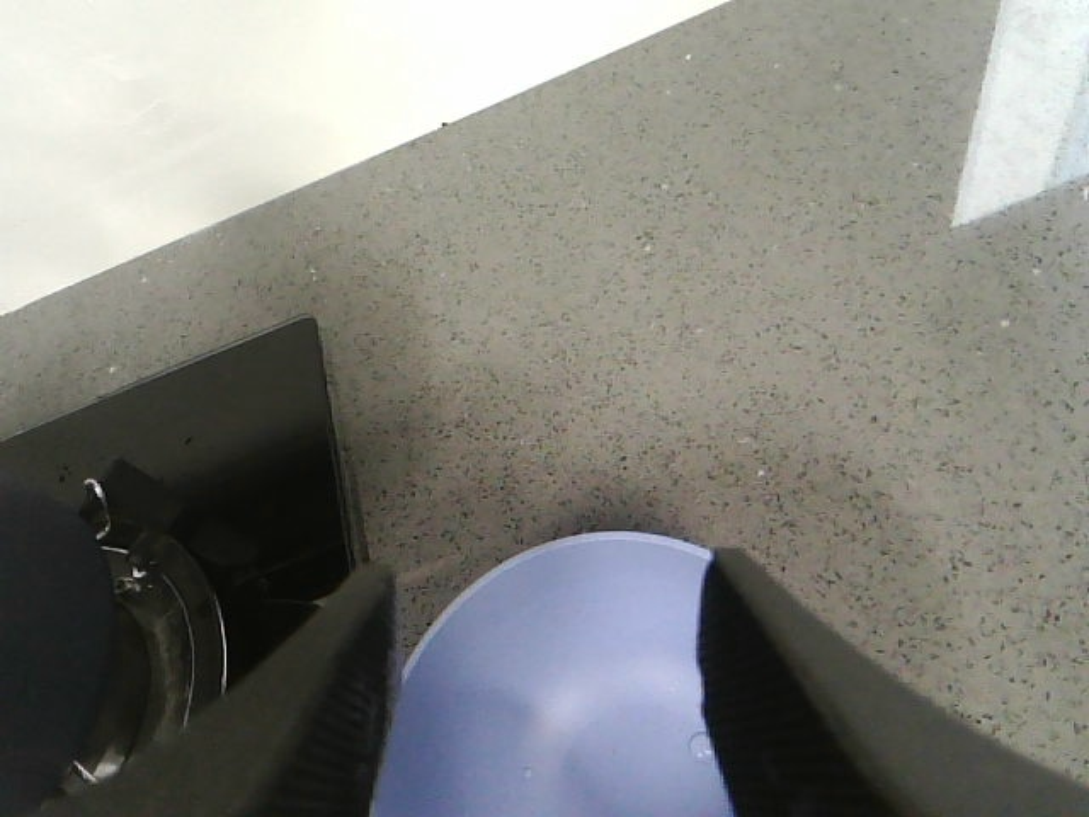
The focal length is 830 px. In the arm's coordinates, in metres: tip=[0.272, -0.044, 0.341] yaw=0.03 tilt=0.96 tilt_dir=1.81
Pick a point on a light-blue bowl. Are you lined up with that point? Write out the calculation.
Light-blue bowl: pixel (550, 702)
Spot straight below the gripper: (739, 799)
Gap right in the picture ≈ -0.065 m
Gap up in the picture ≈ 0.037 m
Picture right, in the arm's axes = (cos(yaw), sin(yaw)) = (cos(0.03), sin(0.03)) = (1.000, 0.030)
Picture up, in the arm's axes = (-sin(yaw), cos(yaw)) = (-0.030, 1.000)
Move = gap right × picture right + gap up × picture up = -0.065 × (1.000, 0.030) + 0.037 × (-0.030, 1.000) = (-0.066, 0.035) m
Goal = tip + move = (0.272, -0.044) + (-0.066, 0.035) = (0.206, -0.009) m
Length of the move = √((-0.066)² + 0.035²) = 0.075 m
Lined up (within 0.02 m)? 0.075 ≥ 0.02, so no
